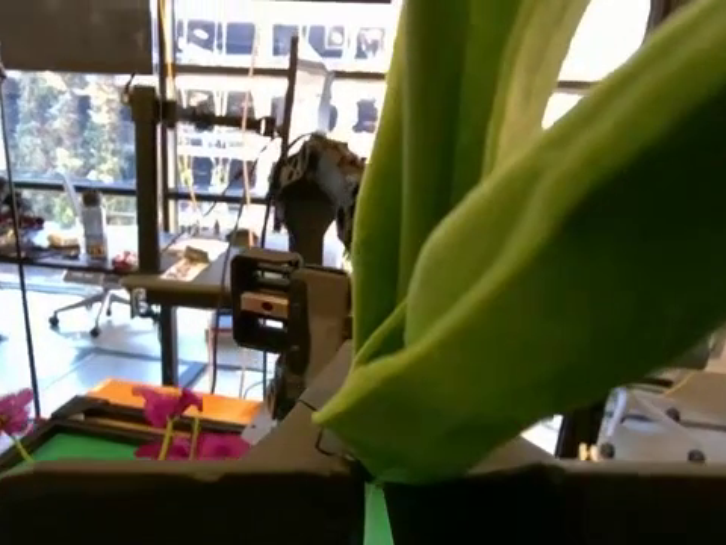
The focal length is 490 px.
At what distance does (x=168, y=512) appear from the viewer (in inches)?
1.34

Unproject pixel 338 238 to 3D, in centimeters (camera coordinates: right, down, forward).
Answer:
(-3.1, -4.1, 58.8)

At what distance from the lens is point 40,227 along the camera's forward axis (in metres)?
2.330

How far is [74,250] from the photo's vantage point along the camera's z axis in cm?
208.1

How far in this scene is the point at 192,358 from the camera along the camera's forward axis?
2856 millimetres

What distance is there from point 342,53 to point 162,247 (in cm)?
255.5

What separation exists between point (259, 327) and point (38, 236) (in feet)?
8.018

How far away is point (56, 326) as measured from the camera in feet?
10.646

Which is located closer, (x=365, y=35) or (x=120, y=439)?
(x=120, y=439)

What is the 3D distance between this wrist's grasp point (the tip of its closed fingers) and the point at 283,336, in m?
0.149

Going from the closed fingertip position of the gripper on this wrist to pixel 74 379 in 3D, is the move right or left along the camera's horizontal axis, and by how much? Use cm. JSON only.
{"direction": "left", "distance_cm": 160.1}

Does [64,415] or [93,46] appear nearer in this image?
[64,415]

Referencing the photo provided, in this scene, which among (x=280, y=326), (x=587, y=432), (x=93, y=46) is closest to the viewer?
(x=280, y=326)

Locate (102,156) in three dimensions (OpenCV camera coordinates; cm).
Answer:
(-188.6, -83.6, 340.2)

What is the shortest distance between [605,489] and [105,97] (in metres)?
3.962

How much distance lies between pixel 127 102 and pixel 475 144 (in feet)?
3.605

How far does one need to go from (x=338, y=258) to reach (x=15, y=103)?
383.6 cm

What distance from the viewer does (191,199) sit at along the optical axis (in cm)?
349.6

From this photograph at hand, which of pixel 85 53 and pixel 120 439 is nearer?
pixel 120 439

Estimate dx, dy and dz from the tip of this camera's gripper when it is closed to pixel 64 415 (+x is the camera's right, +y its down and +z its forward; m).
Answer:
(-0.469, 0.203, 0.616)

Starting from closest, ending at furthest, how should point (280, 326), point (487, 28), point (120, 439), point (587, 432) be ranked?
1. point (487, 28)
2. point (280, 326)
3. point (587, 432)
4. point (120, 439)

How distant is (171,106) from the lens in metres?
1.038

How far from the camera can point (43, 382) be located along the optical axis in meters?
2.530

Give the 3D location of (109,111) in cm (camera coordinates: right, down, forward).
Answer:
(-179.5, -114.1, 333.8)

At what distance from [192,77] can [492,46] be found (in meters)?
3.776

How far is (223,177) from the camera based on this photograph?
11.396 feet

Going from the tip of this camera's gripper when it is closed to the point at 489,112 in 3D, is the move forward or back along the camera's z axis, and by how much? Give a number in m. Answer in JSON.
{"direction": "back", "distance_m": 0.043}
